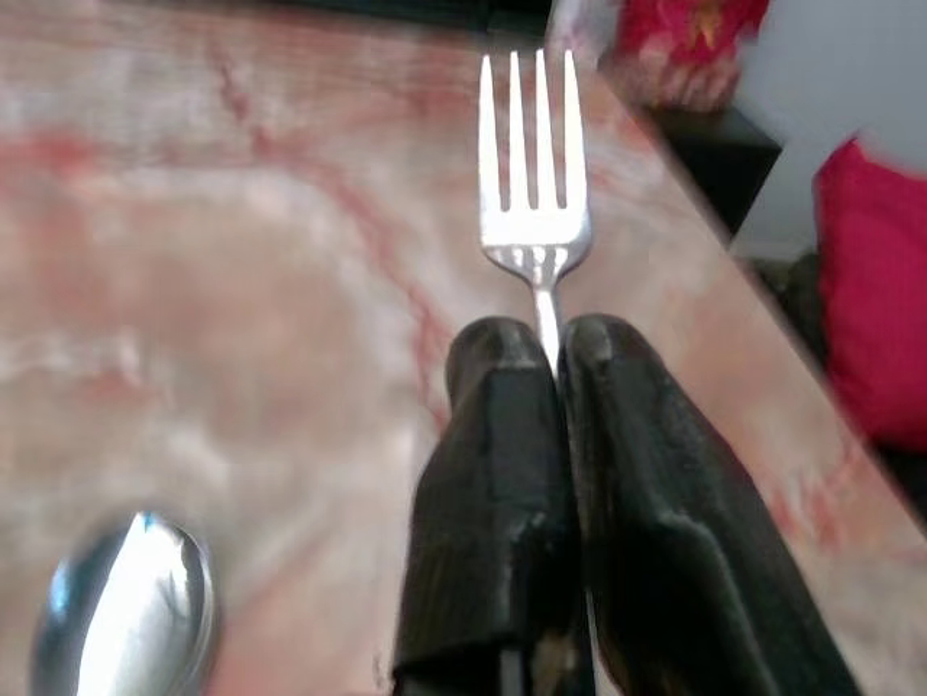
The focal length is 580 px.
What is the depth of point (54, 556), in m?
0.175
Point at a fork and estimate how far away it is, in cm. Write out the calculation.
Position in the image: (539, 242)
Edge pixels: (479, 216), (586, 209)
Apparent span = sqrt((586 - 479)**2 + (216 - 209)**2) = 107 px
Real span ~ 2.3 cm
Distance from the camera = focal length * real span / apparent span = 580 * 2.3 / 107 = 12.5 cm
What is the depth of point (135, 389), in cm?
22.5
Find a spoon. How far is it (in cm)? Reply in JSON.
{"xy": [126, 624], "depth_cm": 14.1}
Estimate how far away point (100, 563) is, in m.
0.148
